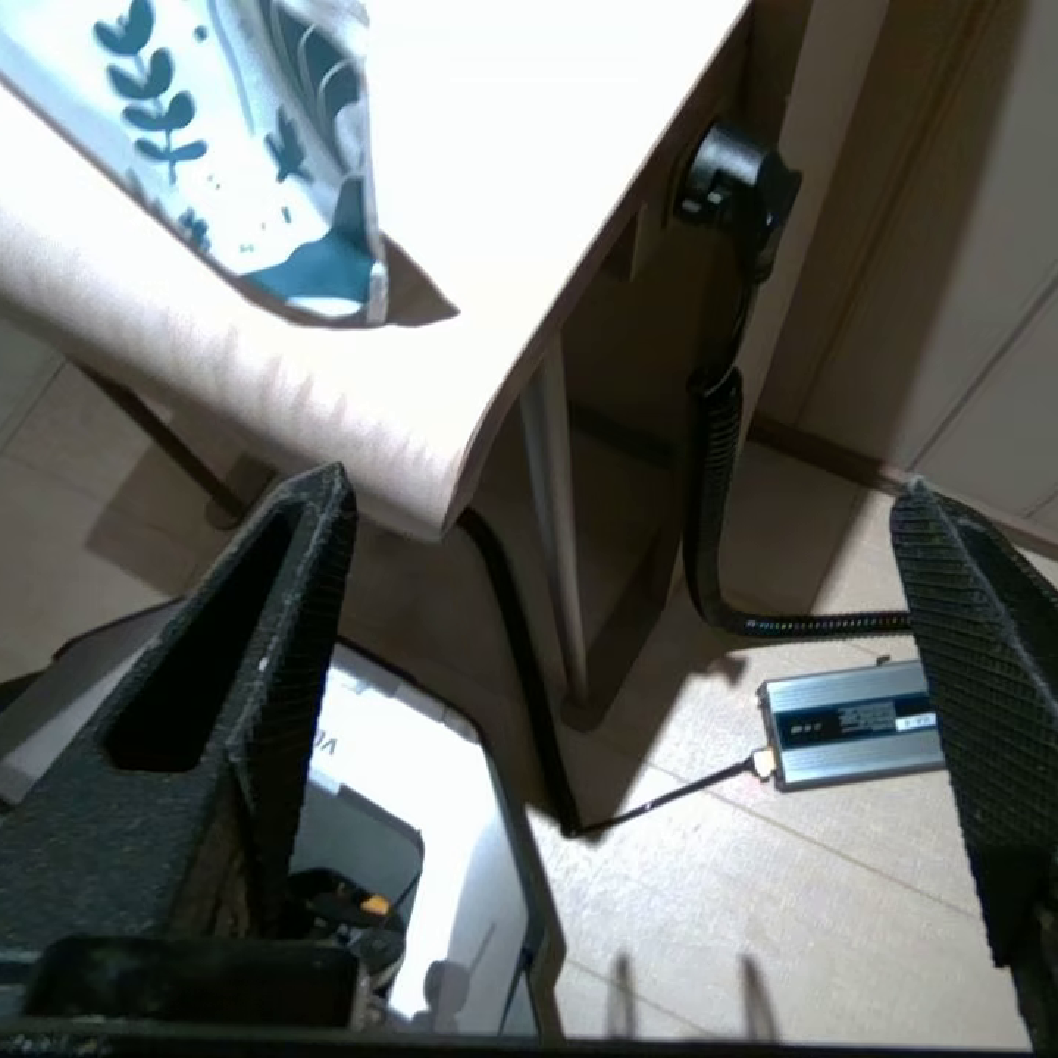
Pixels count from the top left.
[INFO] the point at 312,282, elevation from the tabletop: 20 millimetres
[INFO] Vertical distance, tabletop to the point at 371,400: 0 millimetres
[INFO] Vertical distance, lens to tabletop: 240 millimetres
